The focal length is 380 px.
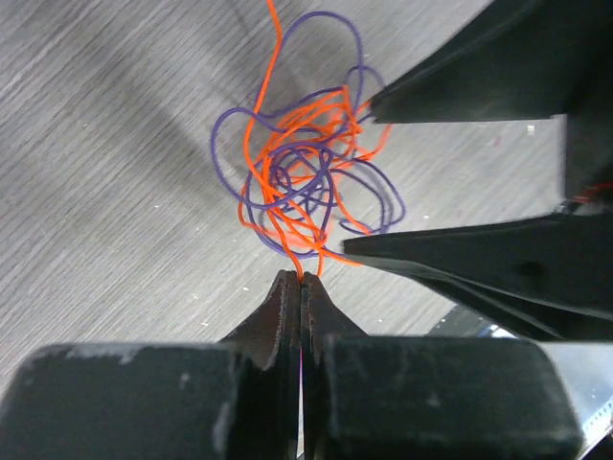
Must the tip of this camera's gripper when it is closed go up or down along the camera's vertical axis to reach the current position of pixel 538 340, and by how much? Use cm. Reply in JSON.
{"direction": "down", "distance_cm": 1.8}

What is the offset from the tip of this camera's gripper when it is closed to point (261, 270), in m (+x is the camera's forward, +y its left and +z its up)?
(0.095, 0.027, -0.007)

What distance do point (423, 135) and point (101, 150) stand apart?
196 mm

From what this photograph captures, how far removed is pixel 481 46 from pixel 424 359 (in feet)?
0.404

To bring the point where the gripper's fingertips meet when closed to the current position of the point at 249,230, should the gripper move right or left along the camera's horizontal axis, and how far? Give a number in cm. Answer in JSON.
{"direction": "left", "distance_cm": 3.2}

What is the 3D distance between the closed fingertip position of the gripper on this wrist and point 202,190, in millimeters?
91

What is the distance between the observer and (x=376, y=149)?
0.801 ft

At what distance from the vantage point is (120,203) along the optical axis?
7.64 inches

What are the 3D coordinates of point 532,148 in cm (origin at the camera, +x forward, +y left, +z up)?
(30.3, -18.3, 6.8)

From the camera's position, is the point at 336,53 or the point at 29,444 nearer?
the point at 29,444

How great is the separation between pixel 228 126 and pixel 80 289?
0.120 meters

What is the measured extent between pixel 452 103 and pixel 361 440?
150 millimetres

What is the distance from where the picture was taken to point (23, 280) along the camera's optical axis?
190 millimetres

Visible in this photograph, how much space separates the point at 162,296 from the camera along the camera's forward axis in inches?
8.81

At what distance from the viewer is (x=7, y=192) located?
0.172 metres

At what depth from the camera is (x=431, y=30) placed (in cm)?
22.6

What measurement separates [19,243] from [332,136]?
174 millimetres

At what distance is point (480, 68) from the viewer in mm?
131

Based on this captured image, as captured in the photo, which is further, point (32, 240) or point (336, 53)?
point (336, 53)

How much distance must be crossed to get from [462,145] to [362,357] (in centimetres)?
27.2

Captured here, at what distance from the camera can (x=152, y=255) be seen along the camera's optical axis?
0.695 ft

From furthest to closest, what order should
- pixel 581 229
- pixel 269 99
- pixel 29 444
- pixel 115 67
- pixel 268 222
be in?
pixel 268 222 → pixel 269 99 → pixel 115 67 → pixel 581 229 → pixel 29 444

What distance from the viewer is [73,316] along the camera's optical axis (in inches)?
8.15

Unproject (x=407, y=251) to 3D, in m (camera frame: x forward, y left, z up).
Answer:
(0.122, -0.033, -0.006)

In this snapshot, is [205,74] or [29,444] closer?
[29,444]

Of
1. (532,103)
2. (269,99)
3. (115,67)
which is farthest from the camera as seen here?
(269,99)

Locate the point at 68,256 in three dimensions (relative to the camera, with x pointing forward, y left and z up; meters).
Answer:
(0.194, 0.124, -0.013)
